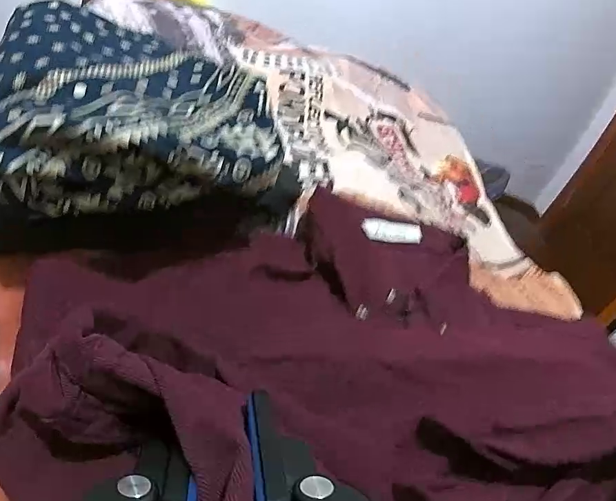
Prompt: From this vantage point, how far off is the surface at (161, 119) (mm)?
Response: 236 millimetres.

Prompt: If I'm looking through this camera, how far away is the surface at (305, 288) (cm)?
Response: Maybe 32.8 centimetres.

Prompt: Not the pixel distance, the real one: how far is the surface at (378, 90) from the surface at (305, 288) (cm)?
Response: The distance is about 56.0 centimetres.

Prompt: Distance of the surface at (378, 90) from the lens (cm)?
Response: Somewhere near 75.7 centimetres.

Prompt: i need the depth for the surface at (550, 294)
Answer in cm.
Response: It's about 52.8 centimetres away.

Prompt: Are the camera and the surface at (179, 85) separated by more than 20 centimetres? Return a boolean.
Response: True

